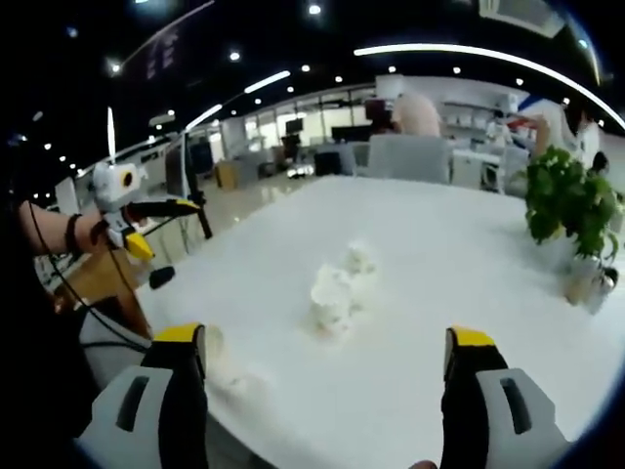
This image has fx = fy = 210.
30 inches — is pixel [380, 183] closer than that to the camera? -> no
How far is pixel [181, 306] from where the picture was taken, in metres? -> 0.378 metres
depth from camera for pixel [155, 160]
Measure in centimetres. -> 398.0 centimetres
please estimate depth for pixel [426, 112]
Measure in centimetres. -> 148.6 centimetres
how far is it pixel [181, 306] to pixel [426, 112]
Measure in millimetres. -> 2144 millimetres
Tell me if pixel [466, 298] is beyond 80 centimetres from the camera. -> no
